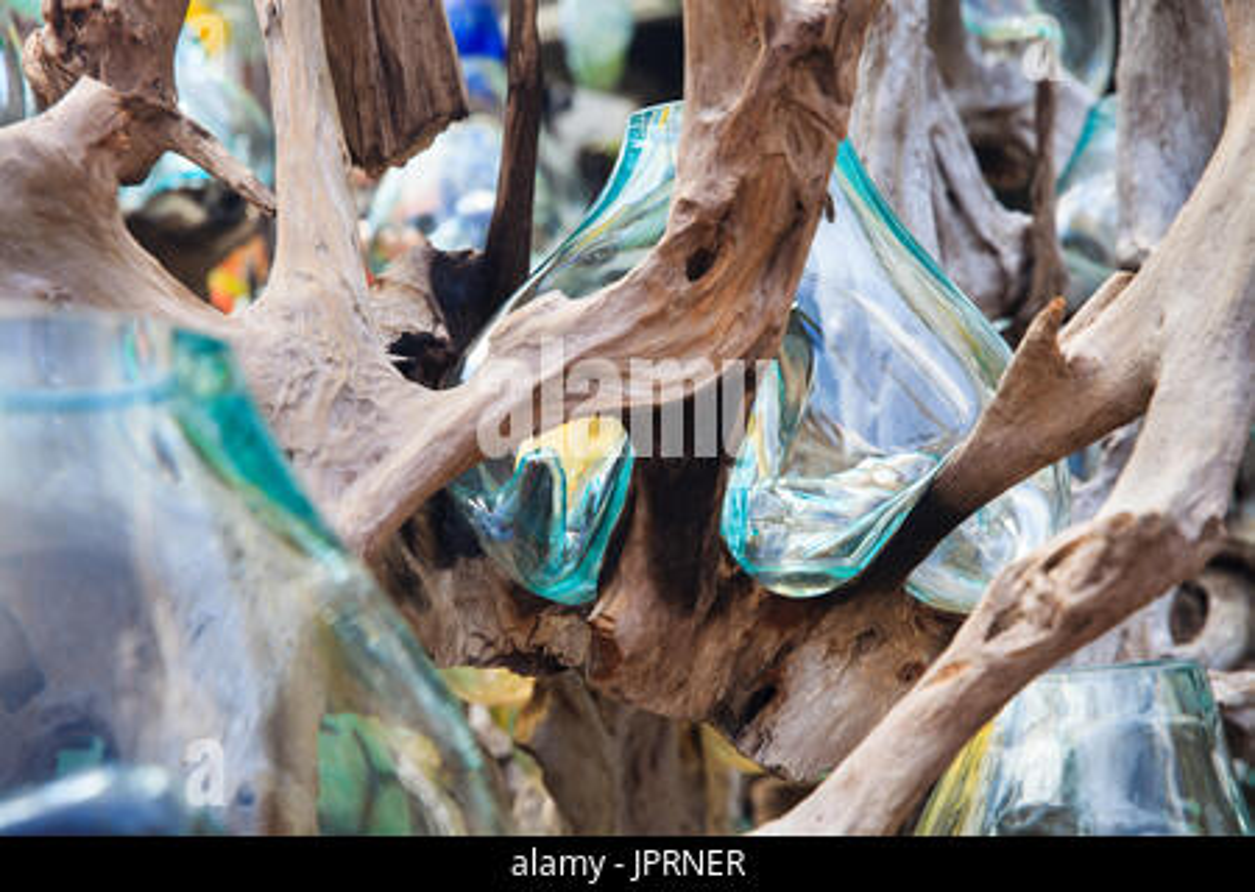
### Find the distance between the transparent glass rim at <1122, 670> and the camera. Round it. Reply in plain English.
The transparent glass rim at <1122, 670> lies at roughly 1.18 m from the camera.

